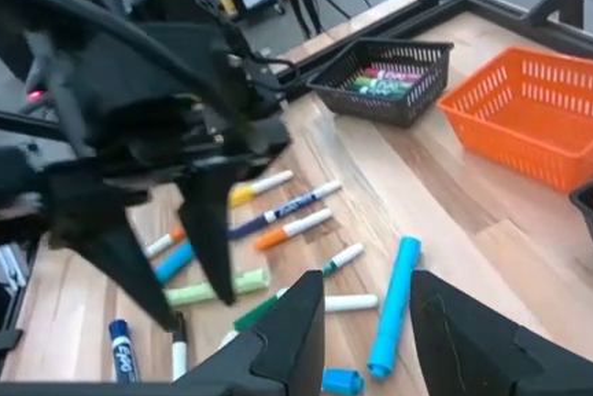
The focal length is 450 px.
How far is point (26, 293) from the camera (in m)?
0.567
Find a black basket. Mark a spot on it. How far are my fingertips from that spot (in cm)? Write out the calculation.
Where the fingertips would meet: at (367, 284), depth ≈ 10.9 cm
Black basket: at (415, 57), depth ≈ 55.2 cm
Forward = object depth - fingertip depth = 55.2 - 10.9 = 44.3 cm
Right of the fingertips ≈ 10.2 cm
Down from the fingertips ≈ -20.6 cm
Straight-line distance = sqrt(forward^2 + right^2 + down^2) = sqrt(44.3^2 + 10.2^2 + (-20.6)^2) = 49.9 cm
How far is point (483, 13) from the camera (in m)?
0.628
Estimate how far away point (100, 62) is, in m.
0.202
